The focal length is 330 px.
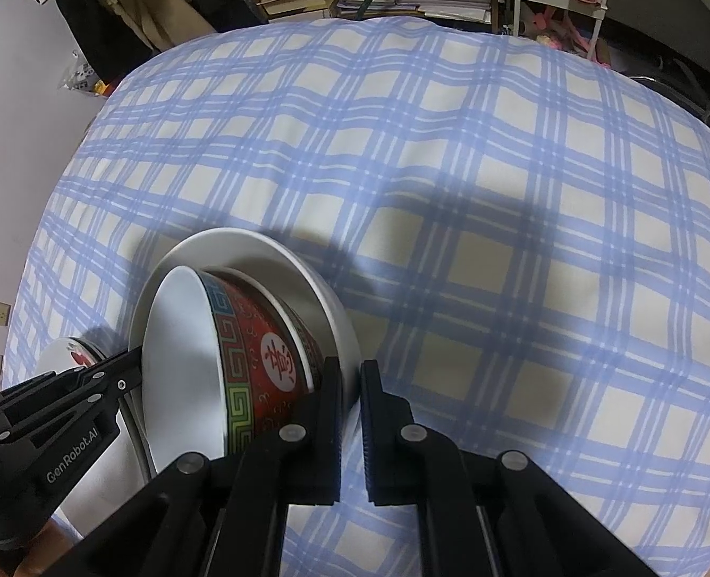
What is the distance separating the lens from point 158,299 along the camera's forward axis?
0.457 ft

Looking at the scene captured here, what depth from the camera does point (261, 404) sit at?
0.099 meters

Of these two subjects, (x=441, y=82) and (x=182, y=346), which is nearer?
(x=182, y=346)

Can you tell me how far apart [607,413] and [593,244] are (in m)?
0.088

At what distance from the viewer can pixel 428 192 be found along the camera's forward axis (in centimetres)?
17.0

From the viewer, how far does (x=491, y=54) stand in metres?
0.183

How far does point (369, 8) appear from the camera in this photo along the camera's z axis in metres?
0.653

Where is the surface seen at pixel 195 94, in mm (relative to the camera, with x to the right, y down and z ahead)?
(-156, -192, 254)

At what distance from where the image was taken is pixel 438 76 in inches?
7.40

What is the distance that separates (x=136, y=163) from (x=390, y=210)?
9.95 inches

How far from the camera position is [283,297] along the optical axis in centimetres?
14.7

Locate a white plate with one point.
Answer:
[293, 273]

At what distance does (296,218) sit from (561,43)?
84.9 cm

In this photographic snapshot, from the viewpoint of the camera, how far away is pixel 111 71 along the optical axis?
63.3 cm

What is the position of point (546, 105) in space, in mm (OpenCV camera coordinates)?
(126, -119, 164)

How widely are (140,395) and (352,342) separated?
0.126m

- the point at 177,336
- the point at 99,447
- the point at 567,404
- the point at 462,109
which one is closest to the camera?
the point at 99,447

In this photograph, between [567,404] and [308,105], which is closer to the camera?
[567,404]
